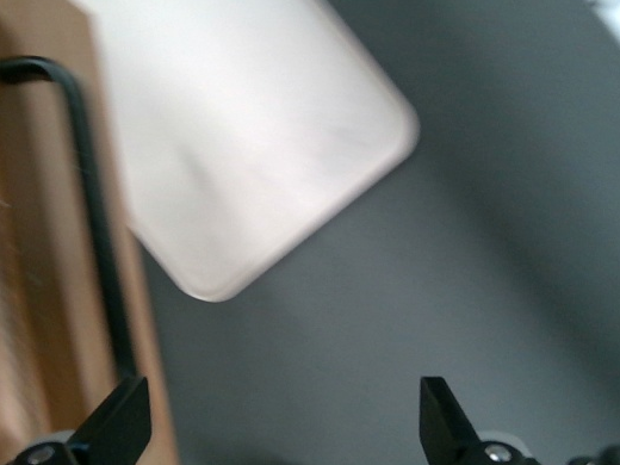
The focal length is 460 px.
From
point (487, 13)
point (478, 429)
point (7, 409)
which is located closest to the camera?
point (7, 409)

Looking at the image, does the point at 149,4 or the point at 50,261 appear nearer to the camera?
the point at 50,261

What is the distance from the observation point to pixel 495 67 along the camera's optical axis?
1.401 ft

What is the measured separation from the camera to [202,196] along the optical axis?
17.61 inches

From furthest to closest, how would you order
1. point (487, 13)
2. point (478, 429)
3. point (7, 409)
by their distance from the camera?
1. point (478, 429)
2. point (487, 13)
3. point (7, 409)

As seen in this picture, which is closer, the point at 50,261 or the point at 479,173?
the point at 50,261

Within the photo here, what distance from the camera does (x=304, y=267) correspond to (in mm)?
450

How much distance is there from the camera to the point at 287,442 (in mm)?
464

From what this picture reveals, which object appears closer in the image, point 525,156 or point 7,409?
point 7,409

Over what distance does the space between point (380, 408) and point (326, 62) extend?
341mm

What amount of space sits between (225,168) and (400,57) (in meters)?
0.196

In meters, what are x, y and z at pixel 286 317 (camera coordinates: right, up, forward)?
(-0.023, -0.084, 0.454)

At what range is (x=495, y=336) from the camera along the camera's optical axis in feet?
1.463

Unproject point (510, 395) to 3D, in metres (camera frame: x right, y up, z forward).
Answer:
(0.197, -0.160, 0.449)

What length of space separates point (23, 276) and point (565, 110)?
1.480 feet

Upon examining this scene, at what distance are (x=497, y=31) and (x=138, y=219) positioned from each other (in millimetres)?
386

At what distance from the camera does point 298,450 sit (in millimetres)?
464

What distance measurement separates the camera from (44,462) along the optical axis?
3.80 inches

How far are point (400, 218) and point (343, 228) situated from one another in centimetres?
5.4

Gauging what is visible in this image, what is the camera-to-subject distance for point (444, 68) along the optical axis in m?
0.429

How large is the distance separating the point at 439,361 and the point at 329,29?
0.337 meters

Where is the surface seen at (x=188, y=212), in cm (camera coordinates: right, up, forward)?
(-11.9, 1.9, 44.9)

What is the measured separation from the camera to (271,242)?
44.9 cm
